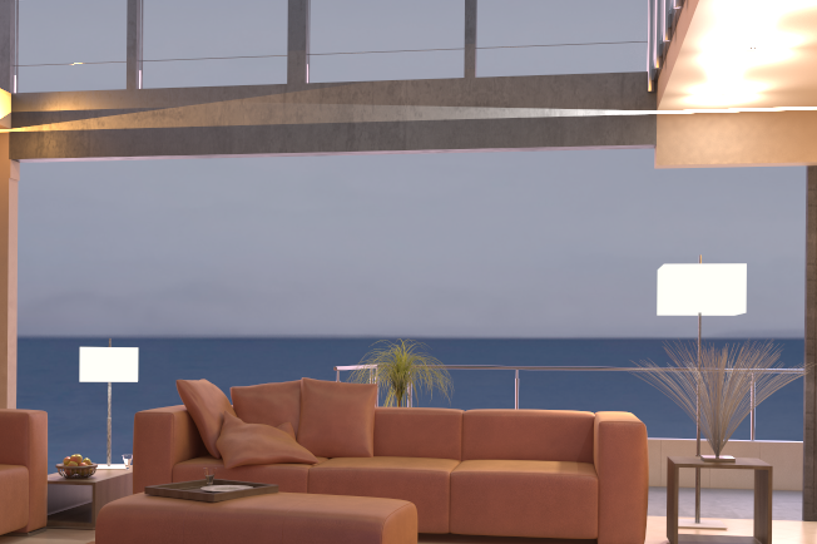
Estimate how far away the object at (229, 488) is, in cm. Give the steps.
Edge pixels: (200, 488), (253, 488)
Real span ≈ 23.9 cm
Span in the image = 253 - 200 = 53 px
Focal length ≈ 1110 px
Distance = focal length · real span / span in the image = 1110 · 23.9 / 53 = 500.5 cm
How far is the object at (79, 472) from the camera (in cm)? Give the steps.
Edge pixels: (56, 469), (96, 470)
Real span ≈ 22.8 cm
Span in the image = √((96 - 56)² + (470 - 469)²) = 40 px
Distance = focal length · real span / span in the image = 1110 · 22.8 / 40 = 632.7 cm
